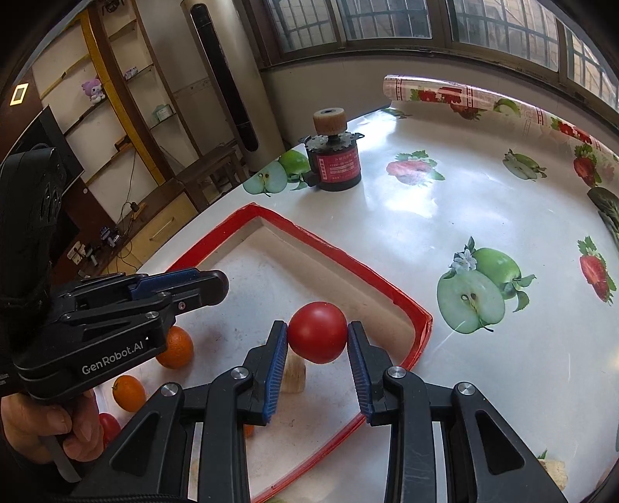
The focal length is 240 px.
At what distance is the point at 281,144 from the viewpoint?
1.822m

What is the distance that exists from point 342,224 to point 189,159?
195.7 cm

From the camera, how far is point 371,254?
0.202m

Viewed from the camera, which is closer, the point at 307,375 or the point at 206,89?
the point at 307,375

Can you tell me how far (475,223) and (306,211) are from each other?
18.0cm

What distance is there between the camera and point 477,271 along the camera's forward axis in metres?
0.165

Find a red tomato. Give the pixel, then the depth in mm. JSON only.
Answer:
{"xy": [318, 332], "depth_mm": 114}

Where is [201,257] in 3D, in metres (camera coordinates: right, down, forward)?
(-0.116, -0.009, 0.224)

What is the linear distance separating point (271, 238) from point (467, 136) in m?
0.362

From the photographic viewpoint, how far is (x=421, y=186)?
24.2 centimetres

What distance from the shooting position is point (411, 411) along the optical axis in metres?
0.059

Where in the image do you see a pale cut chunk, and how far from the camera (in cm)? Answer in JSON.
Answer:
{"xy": [295, 372], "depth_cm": 13.2}

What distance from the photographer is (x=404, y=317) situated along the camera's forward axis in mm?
151

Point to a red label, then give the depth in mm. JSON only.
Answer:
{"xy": [336, 163], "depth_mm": 238}

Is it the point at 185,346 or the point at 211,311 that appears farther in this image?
the point at 211,311

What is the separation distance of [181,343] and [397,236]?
0.677 ft

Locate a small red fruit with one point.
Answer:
(109, 428)

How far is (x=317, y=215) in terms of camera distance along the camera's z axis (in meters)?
0.250

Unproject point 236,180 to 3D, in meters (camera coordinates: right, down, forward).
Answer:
(-0.579, -0.626, 1.588)

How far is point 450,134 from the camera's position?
30.9 centimetres

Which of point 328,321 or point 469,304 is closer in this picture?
point 328,321
